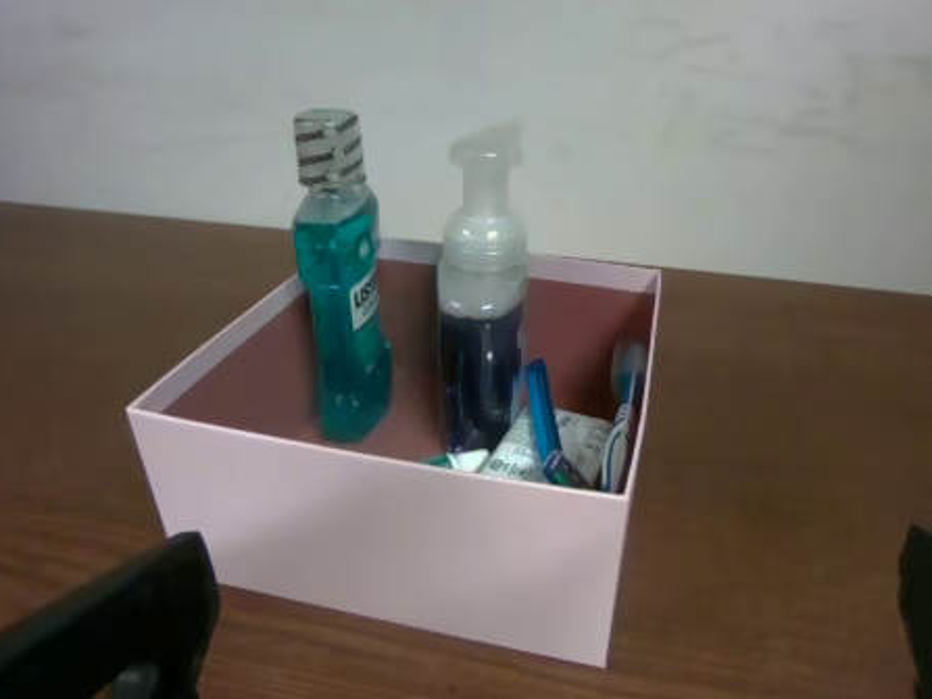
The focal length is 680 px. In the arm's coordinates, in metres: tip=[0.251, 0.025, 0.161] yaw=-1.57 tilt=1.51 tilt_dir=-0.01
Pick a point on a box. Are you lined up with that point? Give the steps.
Box: pixel (470, 556)
Spot straight below the gripper: below the picture
Offset right in the picture: about -0.021 m
Offset up in the picture: about 0.113 m
Picture right, in the arm's axes = (cos(yaw), sin(yaw)) = (cos(-1.57), sin(-1.57)) = (0.001, -1.000)
Picture up, in the arm's axes = (-sin(yaw), cos(yaw)) = (1.000, 0.001)
Move = offset right * picture right + offset up * picture up = -0.021 * (0.001, -1.000) + 0.113 * (1.000, 0.001) = (0.113, 0.021) m
Target = tip + move = (0.251, 0.025) + (0.113, 0.021) = (0.364, 0.046) m
Length of the move = sqrt(0.113^2 + 0.021^2) = 0.115 m
Lined up (within 0.02 m)? 0.115 >= 0.02, so no
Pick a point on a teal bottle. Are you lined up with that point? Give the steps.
Teal bottle: pixel (334, 228)
Spot straight below the gripper: below the picture
Offset right in the picture: about -0.097 m
Offset up in the picture: about 0.239 m
Picture right, in the arm's axes = (cos(yaw), sin(yaw)) = (cos(-1.57), sin(-1.57)) = (0.001, -1.000)
Picture up, in the arm's axes = (-sin(yaw), cos(yaw)) = (1.000, 0.001)
Move = offset right * picture right + offset up * picture up = -0.097 * (0.001, -1.000) + 0.239 * (1.000, 0.001) = (0.239, 0.097) m
Target = tip + move = (0.251, 0.025) + (0.239, 0.097) = (0.490, 0.122) m
Length of the move = sqrt(0.239^2 + 0.097^2) = 0.258 m
Lined up (within 0.02 m)? 0.258 >= 0.02, so no
